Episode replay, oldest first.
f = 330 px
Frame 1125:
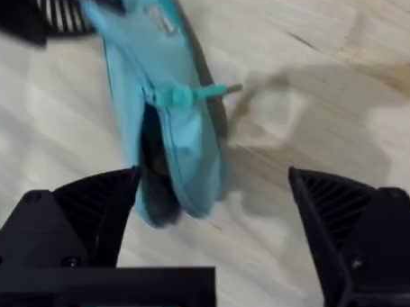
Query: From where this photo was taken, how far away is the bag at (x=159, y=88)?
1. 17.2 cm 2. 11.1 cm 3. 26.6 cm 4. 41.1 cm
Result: 3. 26.6 cm
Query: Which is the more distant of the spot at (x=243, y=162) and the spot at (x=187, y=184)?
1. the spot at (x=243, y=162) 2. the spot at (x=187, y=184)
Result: 1. the spot at (x=243, y=162)
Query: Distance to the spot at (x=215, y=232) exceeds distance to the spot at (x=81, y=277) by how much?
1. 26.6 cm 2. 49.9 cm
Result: 1. 26.6 cm
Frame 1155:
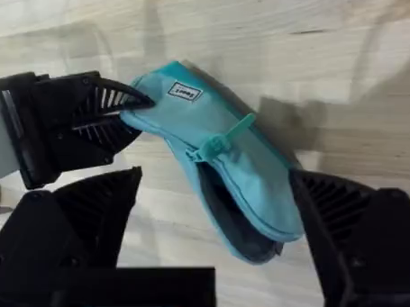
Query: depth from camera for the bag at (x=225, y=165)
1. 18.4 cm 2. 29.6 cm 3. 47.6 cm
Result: 2. 29.6 cm
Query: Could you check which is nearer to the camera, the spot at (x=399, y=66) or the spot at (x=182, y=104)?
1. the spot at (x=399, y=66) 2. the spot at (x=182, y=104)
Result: 1. the spot at (x=399, y=66)
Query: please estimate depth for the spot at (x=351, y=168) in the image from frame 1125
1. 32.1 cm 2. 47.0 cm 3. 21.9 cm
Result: 1. 32.1 cm
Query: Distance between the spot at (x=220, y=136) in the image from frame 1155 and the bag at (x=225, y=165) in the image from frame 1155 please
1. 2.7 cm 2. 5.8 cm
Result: 1. 2.7 cm
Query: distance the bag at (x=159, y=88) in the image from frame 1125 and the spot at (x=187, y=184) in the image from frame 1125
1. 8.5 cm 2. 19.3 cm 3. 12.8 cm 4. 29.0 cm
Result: 1. 8.5 cm
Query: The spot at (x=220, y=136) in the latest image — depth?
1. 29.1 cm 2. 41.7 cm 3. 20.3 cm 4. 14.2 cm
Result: 1. 29.1 cm
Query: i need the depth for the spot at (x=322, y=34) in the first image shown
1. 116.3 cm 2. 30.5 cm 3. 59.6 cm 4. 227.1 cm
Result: 2. 30.5 cm
